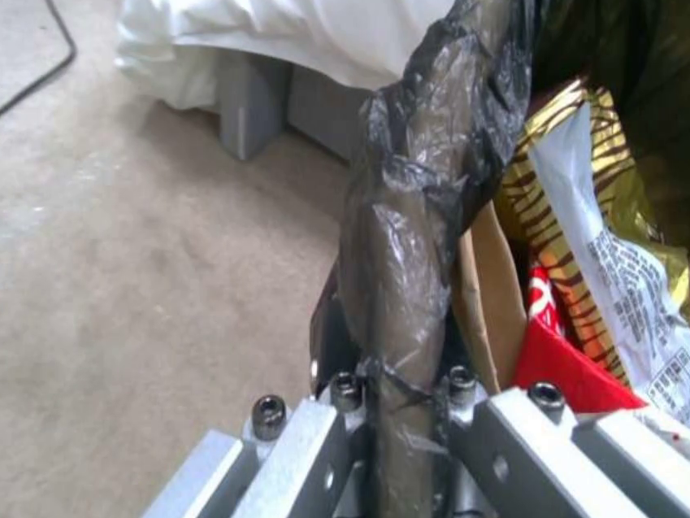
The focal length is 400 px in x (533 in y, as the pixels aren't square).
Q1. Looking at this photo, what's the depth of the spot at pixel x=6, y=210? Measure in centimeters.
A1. 49.6 centimeters

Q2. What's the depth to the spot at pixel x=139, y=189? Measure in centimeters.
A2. 57.3 centimeters

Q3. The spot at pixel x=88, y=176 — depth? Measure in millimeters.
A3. 561 millimeters

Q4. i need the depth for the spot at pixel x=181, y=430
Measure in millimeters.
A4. 412 millimeters

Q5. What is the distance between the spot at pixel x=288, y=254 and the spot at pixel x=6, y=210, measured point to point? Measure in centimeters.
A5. 35.7 centimeters

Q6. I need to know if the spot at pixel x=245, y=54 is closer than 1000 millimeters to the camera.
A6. yes

